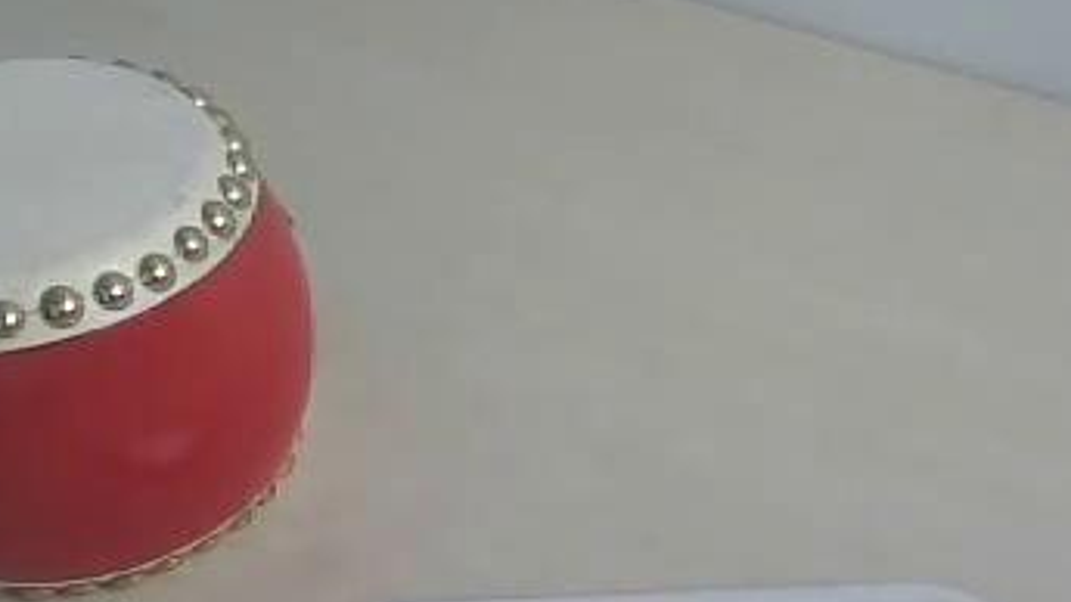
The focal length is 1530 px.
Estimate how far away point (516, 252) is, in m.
0.550
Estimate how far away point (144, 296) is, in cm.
37.3
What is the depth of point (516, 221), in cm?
56.4
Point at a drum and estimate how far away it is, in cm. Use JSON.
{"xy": [38, 311], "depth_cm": 36.2}
